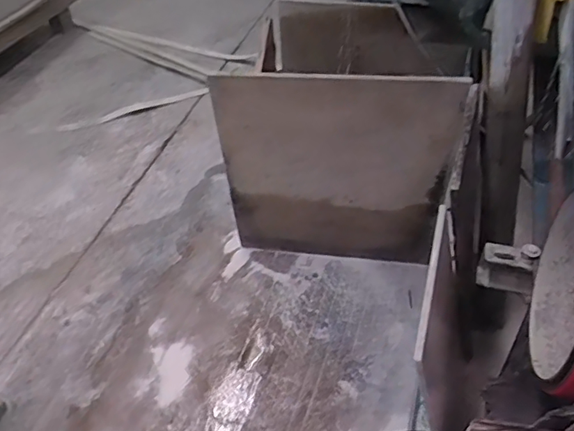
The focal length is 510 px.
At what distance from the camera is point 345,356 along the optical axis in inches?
51.01

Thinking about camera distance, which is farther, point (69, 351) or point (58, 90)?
point (58, 90)

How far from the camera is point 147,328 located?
136.4 cm

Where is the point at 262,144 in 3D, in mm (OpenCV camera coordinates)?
(-59, -170, 1219)

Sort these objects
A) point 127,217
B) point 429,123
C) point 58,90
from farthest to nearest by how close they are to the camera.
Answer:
point 58,90
point 127,217
point 429,123

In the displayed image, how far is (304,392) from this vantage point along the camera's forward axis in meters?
1.234

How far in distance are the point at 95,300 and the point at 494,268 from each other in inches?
41.78

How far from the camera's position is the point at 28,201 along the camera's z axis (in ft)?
5.638

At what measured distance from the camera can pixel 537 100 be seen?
1.076 meters

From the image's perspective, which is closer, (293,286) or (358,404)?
(358,404)

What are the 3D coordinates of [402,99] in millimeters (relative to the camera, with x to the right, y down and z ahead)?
(231, -233, 1011)

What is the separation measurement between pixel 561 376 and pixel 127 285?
1148mm

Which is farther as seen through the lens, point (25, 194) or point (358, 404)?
point (25, 194)

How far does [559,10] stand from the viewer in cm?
89.6

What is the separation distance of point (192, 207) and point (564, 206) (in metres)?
1.167

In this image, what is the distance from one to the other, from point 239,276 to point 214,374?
0.949 feet

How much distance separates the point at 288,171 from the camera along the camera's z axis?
1272 millimetres

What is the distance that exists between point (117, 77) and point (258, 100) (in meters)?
1.300

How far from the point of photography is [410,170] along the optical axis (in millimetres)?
1177

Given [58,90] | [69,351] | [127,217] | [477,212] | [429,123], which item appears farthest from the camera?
[58,90]

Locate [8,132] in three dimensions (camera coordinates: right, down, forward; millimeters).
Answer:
(-1074, -321, 1983)

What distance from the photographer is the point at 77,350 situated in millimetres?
1341

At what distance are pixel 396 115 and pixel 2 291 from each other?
1200 mm
